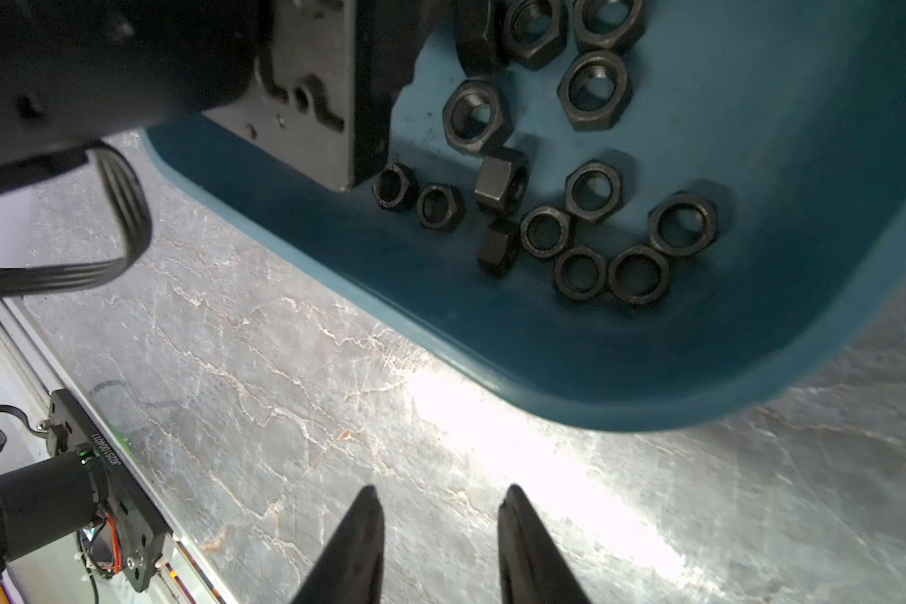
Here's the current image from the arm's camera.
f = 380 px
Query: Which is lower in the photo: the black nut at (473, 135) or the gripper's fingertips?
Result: The gripper's fingertips
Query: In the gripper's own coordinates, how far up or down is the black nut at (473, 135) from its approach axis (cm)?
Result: Up 8 centimetres
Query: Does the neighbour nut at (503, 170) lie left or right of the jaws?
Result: Right
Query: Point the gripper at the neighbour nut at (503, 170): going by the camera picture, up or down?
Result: Up
